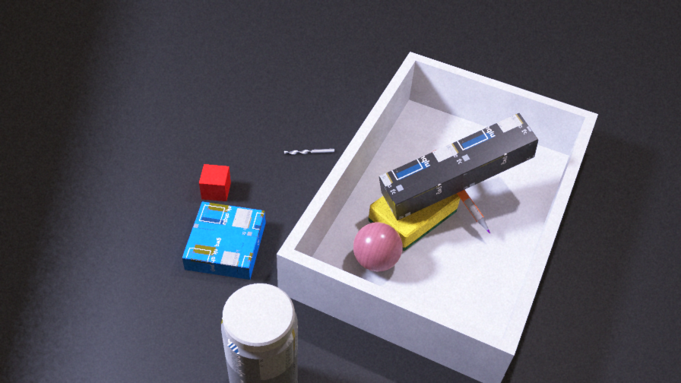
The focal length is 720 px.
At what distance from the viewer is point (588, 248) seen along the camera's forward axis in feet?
2.874

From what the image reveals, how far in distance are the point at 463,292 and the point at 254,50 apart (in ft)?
1.648

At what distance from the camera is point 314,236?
0.821m

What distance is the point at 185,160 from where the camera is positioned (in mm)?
937

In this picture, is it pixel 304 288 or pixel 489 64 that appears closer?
pixel 304 288

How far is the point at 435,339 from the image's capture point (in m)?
0.737

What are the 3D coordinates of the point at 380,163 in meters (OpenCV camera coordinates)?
(0.052, -0.036, 0.946)

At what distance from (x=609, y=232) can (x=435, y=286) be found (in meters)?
0.242

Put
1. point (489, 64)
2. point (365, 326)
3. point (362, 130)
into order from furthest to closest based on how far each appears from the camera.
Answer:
1. point (489, 64)
2. point (362, 130)
3. point (365, 326)

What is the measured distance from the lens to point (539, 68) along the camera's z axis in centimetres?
109.3

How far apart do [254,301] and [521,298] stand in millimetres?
282

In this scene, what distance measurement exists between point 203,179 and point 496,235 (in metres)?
0.364

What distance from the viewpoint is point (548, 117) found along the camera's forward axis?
94.3cm

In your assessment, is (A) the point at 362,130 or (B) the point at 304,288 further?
(A) the point at 362,130

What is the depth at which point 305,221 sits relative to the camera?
788mm

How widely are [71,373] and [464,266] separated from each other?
447mm

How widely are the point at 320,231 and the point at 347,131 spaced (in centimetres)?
19.9

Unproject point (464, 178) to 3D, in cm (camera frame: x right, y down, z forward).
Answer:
(14.4, -1.4, 83.2)

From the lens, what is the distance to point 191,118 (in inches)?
38.92

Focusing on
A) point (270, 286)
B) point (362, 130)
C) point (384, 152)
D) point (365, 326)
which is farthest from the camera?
point (384, 152)

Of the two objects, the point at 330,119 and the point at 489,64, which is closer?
the point at 330,119

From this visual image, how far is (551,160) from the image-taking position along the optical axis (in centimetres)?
96.5

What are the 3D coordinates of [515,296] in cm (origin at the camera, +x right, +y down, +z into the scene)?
(20.0, 12.0, 82.3)
